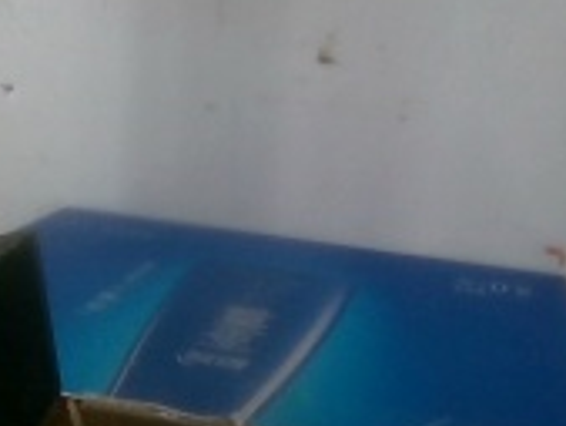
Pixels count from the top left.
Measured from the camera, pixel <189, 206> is 35.4 centimetres away.
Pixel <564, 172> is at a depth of 30.9 centimetres.
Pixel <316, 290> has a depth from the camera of 28.6 centimetres.
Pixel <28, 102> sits 35.8 centimetres from the camera.
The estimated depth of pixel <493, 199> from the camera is 31.9 centimetres.
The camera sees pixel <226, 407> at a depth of 20.0 centimetres.
